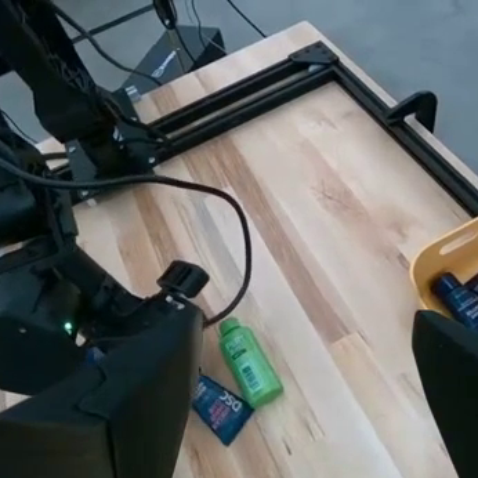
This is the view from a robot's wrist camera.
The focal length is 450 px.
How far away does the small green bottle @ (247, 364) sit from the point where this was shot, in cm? Somewhere near 45.9 cm.
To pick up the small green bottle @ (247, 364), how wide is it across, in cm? 3.5 cm
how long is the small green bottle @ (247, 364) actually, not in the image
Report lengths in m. close to 0.100 m
